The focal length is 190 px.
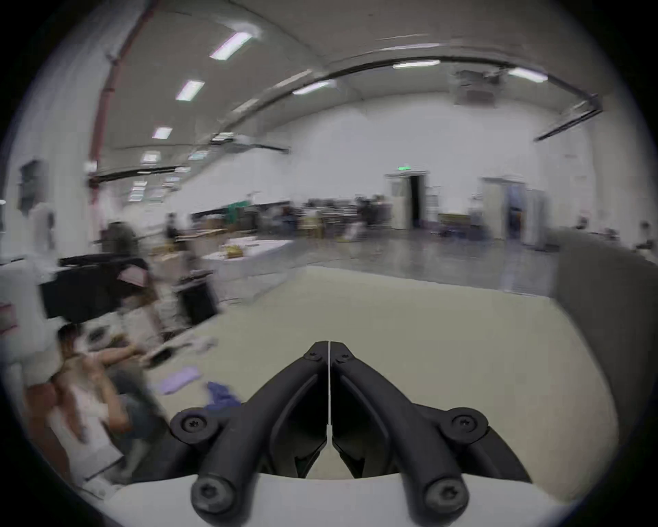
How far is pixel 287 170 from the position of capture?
8904 mm

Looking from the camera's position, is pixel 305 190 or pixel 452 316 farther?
pixel 305 190

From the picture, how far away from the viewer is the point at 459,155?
16.934 feet

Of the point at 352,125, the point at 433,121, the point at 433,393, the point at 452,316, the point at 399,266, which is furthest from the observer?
the point at 352,125

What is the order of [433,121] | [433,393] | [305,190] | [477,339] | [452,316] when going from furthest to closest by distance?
1. [305,190]
2. [433,121]
3. [452,316]
4. [477,339]
5. [433,393]

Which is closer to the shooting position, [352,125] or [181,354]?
[181,354]

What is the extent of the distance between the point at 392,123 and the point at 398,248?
17.046 ft

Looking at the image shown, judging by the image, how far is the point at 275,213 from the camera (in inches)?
254.49

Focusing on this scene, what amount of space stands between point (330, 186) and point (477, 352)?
8389 millimetres

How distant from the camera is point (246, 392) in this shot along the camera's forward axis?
20.08 inches

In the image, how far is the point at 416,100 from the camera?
16.798 ft

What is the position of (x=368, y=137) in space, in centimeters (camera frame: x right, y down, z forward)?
(157.5, -498.3, 656.1)

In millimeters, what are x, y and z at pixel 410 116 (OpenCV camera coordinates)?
(3028, -5478, 5493)

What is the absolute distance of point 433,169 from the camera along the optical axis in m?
5.83

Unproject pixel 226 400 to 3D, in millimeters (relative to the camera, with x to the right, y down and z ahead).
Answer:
(-323, 430, 462)

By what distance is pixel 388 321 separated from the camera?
0.87 metres

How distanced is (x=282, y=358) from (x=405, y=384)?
1.479 feet

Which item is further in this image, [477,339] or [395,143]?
[395,143]

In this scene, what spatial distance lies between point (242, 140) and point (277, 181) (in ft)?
13.32

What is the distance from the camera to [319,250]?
4660 millimetres

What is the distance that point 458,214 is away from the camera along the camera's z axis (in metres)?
5.55

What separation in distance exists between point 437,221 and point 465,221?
1063 millimetres

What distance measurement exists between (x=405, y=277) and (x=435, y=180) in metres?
5.21
